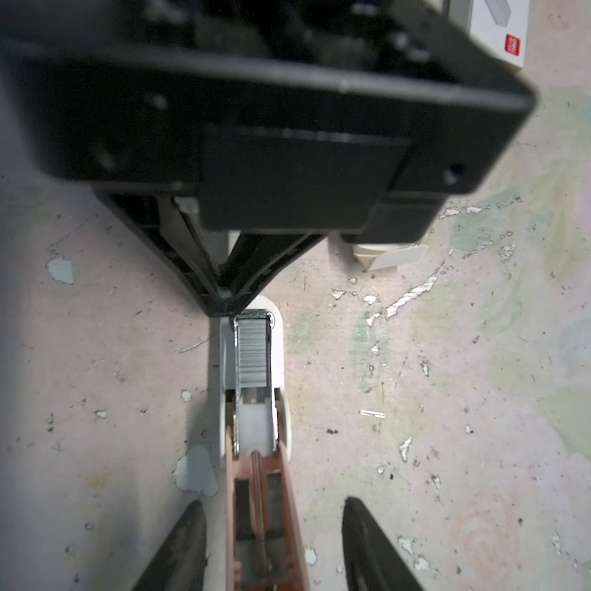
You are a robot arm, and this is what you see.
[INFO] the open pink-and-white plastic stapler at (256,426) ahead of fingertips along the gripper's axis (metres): 0.04
